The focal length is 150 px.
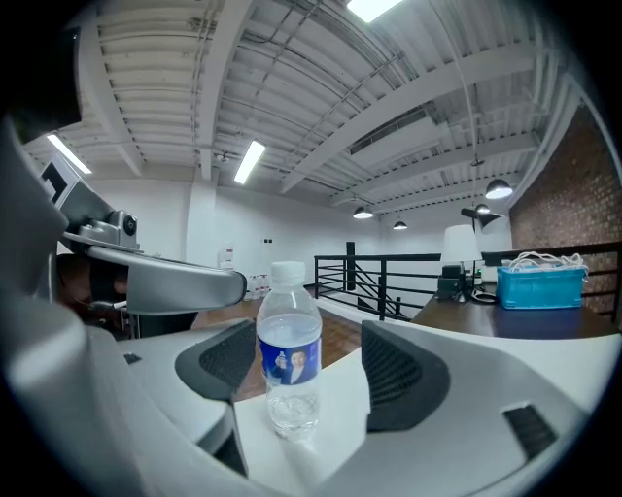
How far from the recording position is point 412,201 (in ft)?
12.246

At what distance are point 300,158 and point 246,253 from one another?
2.267 metres

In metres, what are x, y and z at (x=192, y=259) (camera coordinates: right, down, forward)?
(-2.281, 0.238, 2.404)

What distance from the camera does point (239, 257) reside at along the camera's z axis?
299.0 cm

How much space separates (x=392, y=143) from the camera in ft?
5.471

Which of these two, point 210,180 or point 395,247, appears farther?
point 395,247

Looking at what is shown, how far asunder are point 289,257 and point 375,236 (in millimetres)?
3548

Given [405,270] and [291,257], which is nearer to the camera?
[291,257]

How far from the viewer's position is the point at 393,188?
11.674ft

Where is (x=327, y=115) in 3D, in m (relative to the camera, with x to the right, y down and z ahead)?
(0.222, -1.758, 1.566)

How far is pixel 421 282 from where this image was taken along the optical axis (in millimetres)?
3877

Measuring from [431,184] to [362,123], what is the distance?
117.48 inches

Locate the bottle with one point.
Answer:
(289, 354)

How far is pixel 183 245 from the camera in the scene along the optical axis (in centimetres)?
244.1

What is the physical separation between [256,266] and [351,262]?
7.109 ft

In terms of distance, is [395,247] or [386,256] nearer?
[386,256]

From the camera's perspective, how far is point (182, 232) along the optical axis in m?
2.428

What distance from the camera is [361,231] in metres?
4.935
